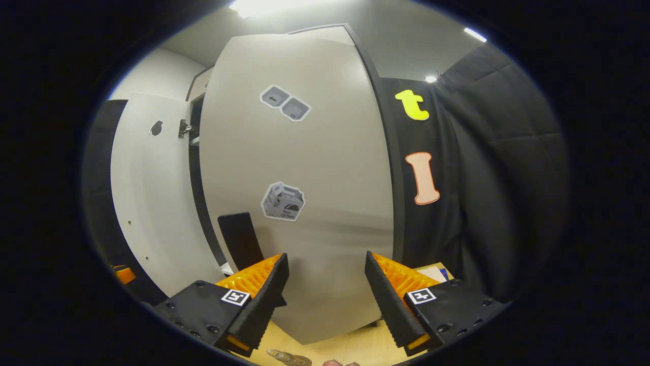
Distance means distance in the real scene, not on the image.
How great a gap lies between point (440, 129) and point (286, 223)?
3.524 feet

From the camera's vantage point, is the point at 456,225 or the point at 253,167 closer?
the point at 253,167

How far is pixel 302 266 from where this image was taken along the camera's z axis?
10.30 inches

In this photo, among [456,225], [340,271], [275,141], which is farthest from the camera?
[456,225]

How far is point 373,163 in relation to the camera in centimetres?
24.4

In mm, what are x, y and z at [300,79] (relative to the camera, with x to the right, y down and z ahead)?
(-45, -215, 223)

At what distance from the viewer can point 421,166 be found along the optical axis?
0.778m

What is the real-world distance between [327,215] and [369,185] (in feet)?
0.282

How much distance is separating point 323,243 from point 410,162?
2.416 feet

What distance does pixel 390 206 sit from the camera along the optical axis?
0.253m

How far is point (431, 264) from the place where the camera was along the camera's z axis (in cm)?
78.1

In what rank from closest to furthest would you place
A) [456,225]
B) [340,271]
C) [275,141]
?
[275,141] < [340,271] < [456,225]

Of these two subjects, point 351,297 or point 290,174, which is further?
point 351,297

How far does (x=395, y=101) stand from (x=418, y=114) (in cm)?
17.4

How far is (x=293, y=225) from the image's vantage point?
0.823 ft

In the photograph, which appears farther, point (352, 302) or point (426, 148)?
point (426, 148)

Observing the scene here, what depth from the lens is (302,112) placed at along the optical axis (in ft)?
0.755

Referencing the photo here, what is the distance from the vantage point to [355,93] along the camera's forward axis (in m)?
0.230

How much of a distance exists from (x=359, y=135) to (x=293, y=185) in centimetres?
13.6

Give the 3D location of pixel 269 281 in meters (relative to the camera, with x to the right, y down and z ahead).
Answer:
(-0.041, 0.076, 0.091)

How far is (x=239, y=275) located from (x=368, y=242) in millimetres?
221

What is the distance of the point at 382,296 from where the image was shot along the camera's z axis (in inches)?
3.32

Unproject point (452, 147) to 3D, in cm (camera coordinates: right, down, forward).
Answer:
(77.8, -27.8, 74.8)
